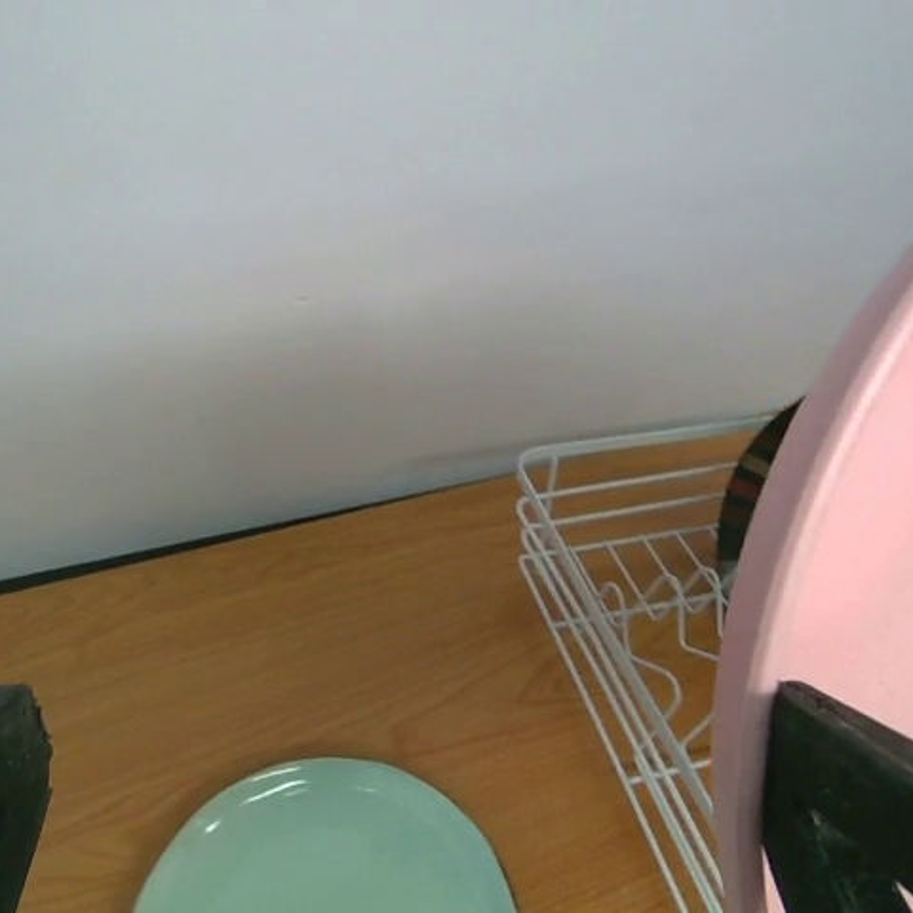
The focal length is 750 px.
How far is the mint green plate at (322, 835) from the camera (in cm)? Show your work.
True size ≈ 16.5 cm
Edge pixels: (177, 835), (482, 835)
Size in the image = 482 - 177 = 305 px
Distance = focal length * true size / size in the image = 750 * 16.5 / 305 = 40.6 cm
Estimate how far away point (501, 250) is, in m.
0.51
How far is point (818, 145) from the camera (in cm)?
54.6
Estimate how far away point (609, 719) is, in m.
0.48
